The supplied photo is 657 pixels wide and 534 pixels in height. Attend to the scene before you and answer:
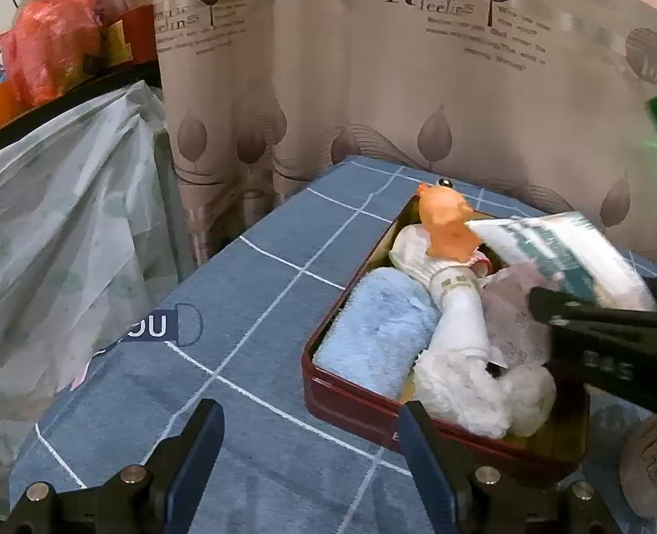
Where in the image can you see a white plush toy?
(464, 357)

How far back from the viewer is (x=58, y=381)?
1.618 feet

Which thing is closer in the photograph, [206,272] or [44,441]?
[44,441]

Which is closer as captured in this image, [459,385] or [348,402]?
[459,385]

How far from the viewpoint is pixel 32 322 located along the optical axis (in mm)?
455

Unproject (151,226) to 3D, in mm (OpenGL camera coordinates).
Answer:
(-338, 87, -609)

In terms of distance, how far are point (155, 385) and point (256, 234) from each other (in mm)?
180

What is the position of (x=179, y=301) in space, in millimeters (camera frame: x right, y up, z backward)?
(-123, -26, -266)

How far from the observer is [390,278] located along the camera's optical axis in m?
0.243

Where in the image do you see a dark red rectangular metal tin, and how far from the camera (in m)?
(362, 411), 0.173 m

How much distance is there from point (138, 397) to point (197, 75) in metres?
0.457

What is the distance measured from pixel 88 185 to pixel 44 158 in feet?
0.338

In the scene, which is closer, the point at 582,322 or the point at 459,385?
the point at 582,322

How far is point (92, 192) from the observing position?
19.87 inches

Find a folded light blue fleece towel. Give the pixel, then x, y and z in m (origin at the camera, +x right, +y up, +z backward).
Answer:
[379,334], at (0.032, -0.042, -0.217)

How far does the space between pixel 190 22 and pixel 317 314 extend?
450 mm

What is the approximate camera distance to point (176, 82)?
43.7 centimetres

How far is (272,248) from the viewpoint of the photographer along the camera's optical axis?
0.330 metres

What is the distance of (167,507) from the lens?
5.6 centimetres

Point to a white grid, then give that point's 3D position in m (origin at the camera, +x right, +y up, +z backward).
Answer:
(260,374), at (-0.047, -0.073, -0.227)

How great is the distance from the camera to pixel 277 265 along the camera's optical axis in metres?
0.312
